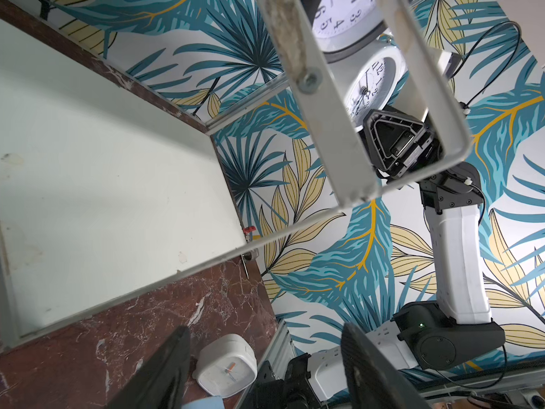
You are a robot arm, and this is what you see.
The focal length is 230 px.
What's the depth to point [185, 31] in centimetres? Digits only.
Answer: 53.2
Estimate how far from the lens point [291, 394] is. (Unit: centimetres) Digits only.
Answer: 45.2
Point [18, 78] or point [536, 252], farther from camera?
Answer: point [536, 252]
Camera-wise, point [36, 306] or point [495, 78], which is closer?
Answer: point [36, 306]
